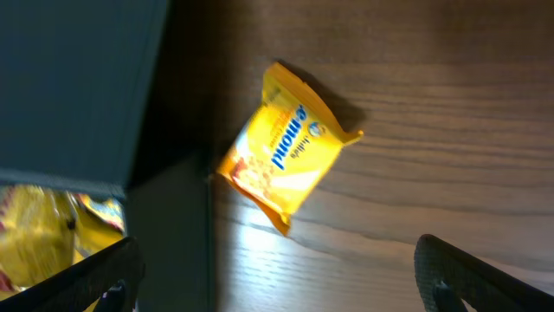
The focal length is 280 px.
Query: What's the move from fingertips to the yellow-orange packet seen at <280, 159>, per gripper axis?
Result: Right by 0.3 cm / up by 0.6 cm / forward by 6.5 cm
